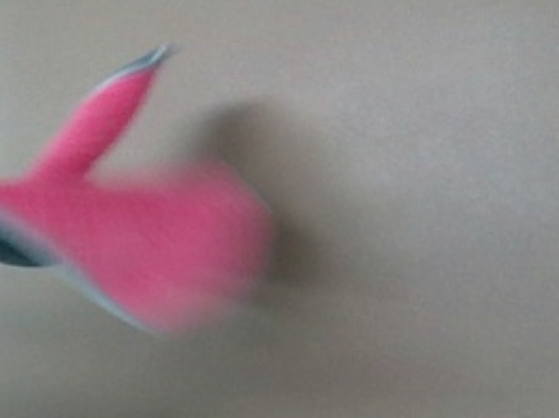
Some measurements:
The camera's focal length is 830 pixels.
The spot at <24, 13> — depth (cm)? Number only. 63.6
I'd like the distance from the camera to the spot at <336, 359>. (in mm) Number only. 524
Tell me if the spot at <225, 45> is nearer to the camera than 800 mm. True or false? true
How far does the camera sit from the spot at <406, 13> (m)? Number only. 0.525
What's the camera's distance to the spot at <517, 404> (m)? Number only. 0.481
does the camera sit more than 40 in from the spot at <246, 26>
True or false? false
